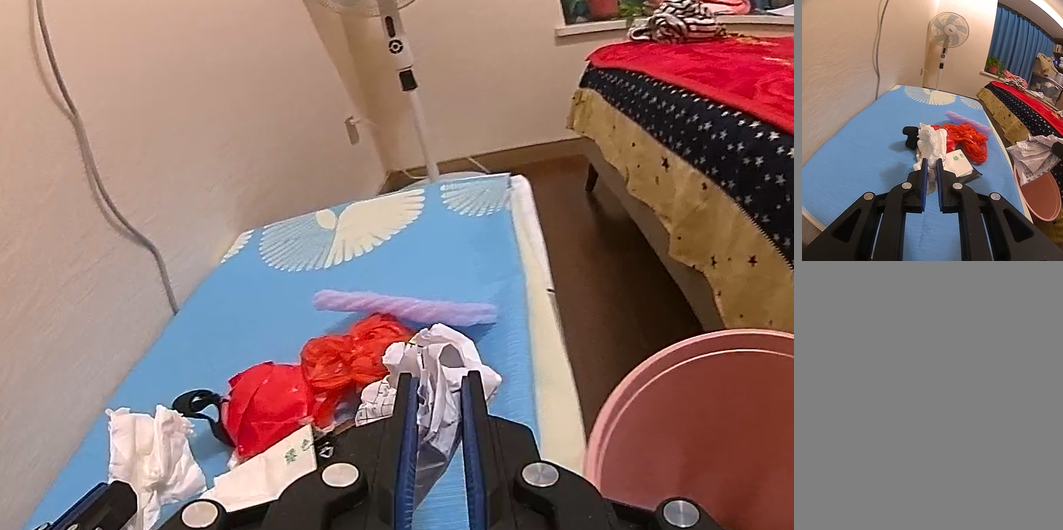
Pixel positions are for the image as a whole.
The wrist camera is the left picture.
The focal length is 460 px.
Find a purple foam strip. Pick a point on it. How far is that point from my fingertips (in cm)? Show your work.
Where the fingertips would meet: at (441, 404), depth: about 12.9 cm
Purple foam strip: at (402, 306), depth: about 34.9 cm
Ahead = object depth - fingertip depth = 34.9 - 12.9 = 22.0 cm
Right of the fingertips: about -2.8 cm
Down from the fingertips: about -1.4 cm
Distance = sqrt(ahead^2 + right^2 + down^2) = sqrt(22.0^2 + (-2.8)^2 + (-1.4)^2) = 22.2 cm
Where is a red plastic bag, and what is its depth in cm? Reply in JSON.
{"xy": [264, 408], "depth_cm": 30.8}
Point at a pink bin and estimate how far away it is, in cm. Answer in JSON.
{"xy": [760, 482], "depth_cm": 32.7}
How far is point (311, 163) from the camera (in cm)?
110.3
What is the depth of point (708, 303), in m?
0.548
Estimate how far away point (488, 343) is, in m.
0.359
